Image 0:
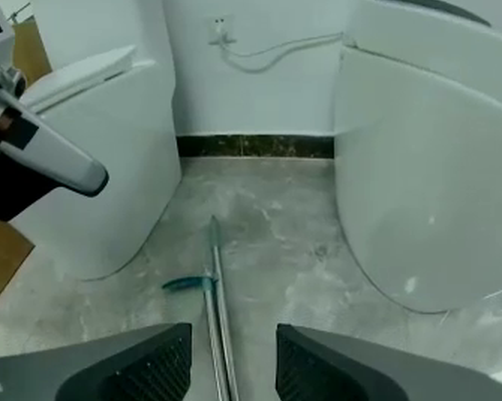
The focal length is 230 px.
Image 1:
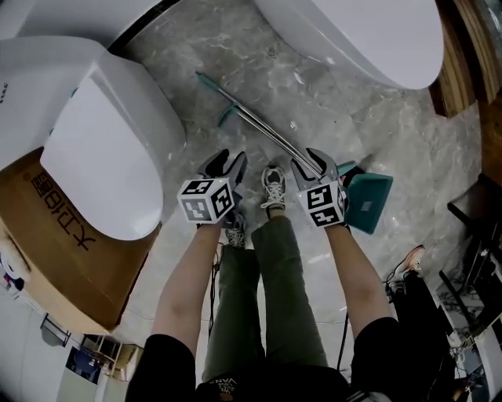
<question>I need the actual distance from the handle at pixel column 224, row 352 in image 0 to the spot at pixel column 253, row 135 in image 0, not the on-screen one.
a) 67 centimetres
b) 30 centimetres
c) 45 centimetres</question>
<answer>a) 67 centimetres</answer>
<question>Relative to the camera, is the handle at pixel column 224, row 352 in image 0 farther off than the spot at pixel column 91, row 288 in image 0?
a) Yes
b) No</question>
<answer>b) No</answer>
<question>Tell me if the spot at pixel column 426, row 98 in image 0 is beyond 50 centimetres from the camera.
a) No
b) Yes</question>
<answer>a) No</answer>
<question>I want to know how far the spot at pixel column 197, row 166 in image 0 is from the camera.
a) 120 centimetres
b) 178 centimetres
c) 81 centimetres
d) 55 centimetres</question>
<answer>c) 81 centimetres</answer>
